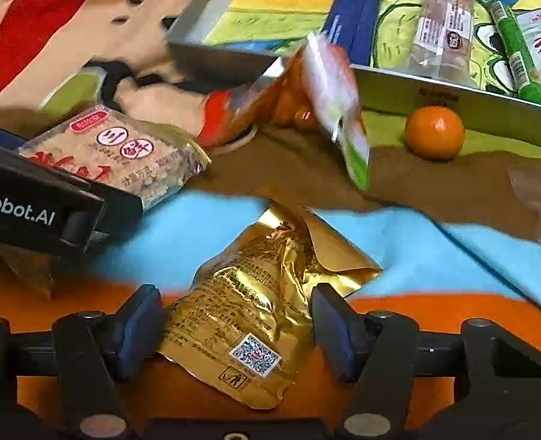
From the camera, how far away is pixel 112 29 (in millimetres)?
309

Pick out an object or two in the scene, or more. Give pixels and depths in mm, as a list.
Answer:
- crinkled gold foil pouch [261, 314]: 128 mm

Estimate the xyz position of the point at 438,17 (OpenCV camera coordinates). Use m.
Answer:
(0.112, -0.129, 0.258)

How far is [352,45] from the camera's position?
283 mm

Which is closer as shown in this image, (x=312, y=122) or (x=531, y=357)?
(x=531, y=357)

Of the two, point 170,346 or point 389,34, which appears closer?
point 170,346

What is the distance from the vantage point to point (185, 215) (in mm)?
200

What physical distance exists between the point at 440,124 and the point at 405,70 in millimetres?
43

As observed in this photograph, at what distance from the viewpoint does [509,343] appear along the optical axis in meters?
0.08

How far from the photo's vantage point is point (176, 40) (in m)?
0.28

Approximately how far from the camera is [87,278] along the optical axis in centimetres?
16.8

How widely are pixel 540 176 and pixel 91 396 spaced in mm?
224

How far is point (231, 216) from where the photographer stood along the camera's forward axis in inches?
7.81

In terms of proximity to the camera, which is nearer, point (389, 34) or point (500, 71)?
point (500, 71)

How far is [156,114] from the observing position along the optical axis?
0.25 metres

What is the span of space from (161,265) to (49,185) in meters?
0.07

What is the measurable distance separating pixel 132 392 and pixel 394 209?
13.6cm

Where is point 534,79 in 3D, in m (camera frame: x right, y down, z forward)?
(0.169, -0.084, 0.239)
